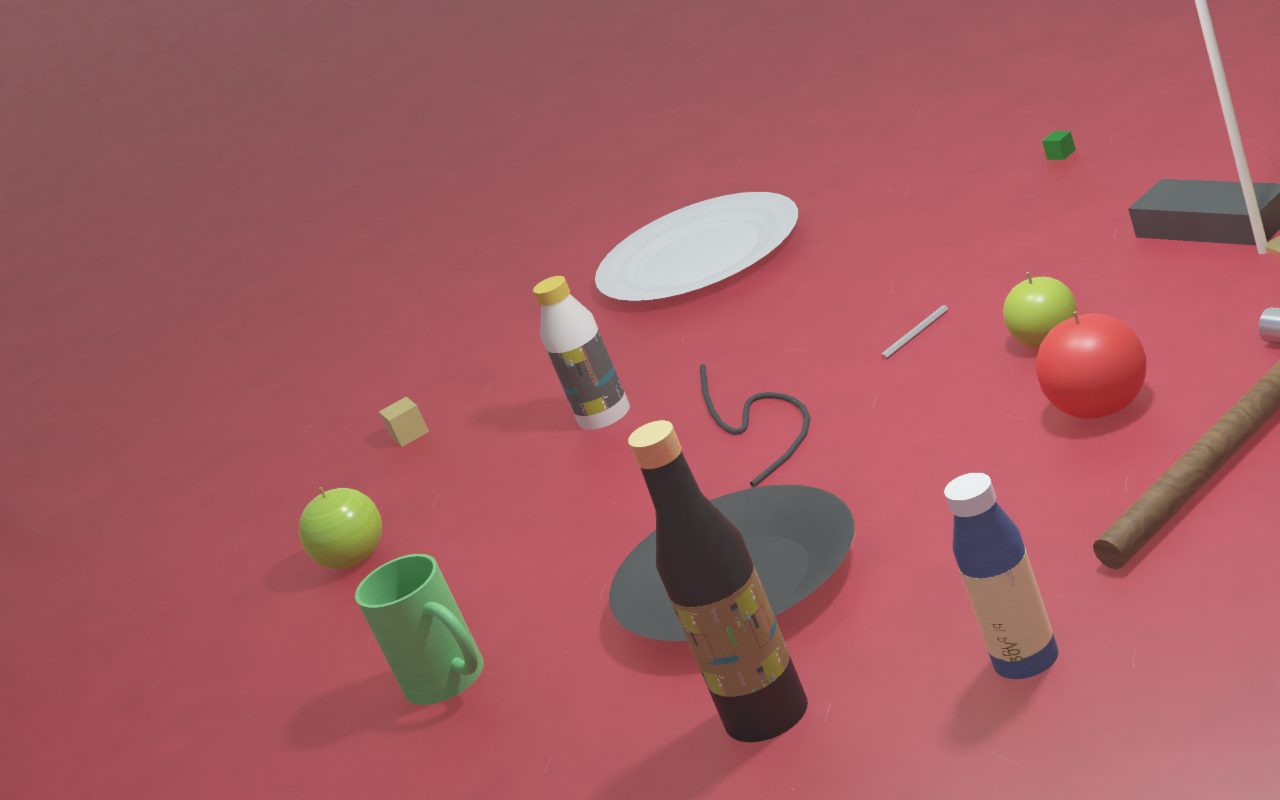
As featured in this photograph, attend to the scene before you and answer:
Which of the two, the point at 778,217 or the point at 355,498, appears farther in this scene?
the point at 778,217

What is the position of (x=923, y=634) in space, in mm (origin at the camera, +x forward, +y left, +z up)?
(1448, -196, -162)

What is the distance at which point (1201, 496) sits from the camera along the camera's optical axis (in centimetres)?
147.2

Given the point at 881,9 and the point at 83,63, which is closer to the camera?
the point at 881,9

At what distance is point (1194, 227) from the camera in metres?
1.792

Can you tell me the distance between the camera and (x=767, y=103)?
2.477 metres

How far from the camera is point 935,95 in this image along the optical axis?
7.573ft

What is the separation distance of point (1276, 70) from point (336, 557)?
3.351ft

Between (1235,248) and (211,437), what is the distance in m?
1.060

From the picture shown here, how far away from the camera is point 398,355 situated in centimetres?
221.4

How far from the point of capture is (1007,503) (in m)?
1.552

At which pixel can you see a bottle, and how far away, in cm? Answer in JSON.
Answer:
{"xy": [717, 597], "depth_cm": 135.6}

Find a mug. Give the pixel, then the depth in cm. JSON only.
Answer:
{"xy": [419, 629], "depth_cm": 156.6}

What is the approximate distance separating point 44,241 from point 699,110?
108.4cm

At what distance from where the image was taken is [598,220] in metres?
2.345

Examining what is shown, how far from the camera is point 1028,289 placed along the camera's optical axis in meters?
1.713

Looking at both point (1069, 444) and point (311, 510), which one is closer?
point (1069, 444)

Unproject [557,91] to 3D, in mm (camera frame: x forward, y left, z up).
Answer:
(2808, 110, 413)

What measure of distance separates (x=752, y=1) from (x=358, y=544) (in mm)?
1296
